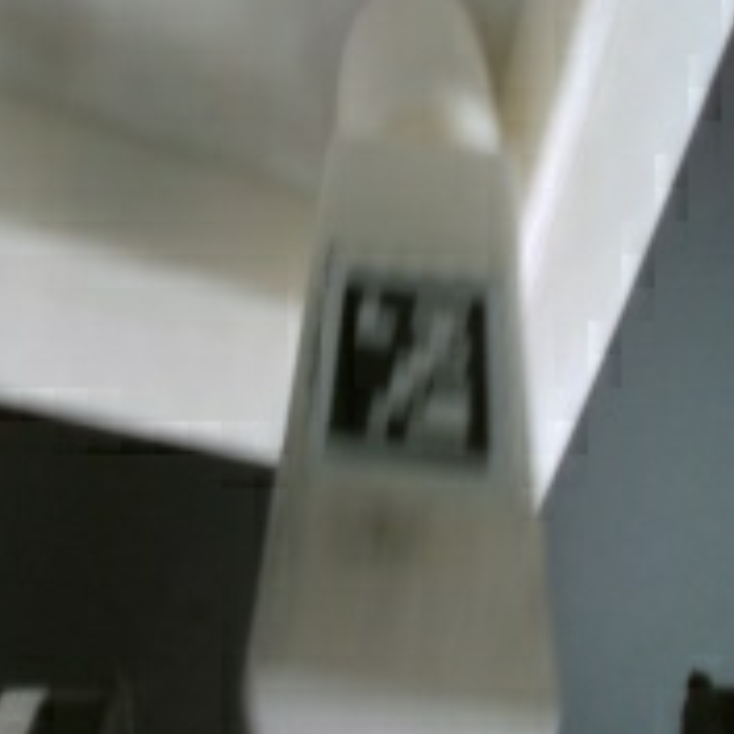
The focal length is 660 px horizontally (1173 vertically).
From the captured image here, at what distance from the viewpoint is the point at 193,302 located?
0.134m

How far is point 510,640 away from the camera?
7.2cm

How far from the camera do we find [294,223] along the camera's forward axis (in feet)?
0.486

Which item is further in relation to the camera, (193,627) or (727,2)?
(193,627)

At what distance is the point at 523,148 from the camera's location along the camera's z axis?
131 millimetres

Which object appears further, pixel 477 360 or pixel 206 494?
pixel 206 494

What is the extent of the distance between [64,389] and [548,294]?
10.4cm

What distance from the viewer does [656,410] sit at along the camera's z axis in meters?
0.197

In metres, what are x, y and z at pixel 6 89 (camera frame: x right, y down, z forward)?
(-0.077, -0.033, 0.141)

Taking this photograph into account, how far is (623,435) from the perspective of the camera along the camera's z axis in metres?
0.201

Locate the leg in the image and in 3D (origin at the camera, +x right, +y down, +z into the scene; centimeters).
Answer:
(414, 381), at (0.6, 0.1, 8.8)

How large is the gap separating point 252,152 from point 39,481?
3.78 inches

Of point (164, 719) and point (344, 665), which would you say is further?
point (164, 719)

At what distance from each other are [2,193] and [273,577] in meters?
0.087

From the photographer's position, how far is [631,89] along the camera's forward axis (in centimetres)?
12.1

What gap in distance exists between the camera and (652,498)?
0.697 feet

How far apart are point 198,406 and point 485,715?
0.301 ft

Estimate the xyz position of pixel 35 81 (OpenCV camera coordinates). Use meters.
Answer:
(-0.071, -0.034, 0.141)

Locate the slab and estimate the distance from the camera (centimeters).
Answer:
(118, 214), 13.4 centimeters
